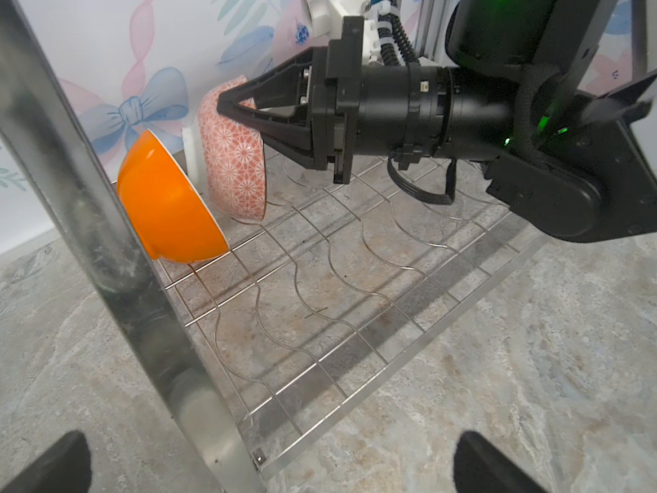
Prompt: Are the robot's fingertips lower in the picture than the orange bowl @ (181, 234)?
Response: Yes.

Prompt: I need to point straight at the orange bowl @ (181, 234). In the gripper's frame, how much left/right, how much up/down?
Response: To line the gripper up with the orange bowl @ (181, 234) in its own frame, it should move 70 mm to the left and 44 mm down.

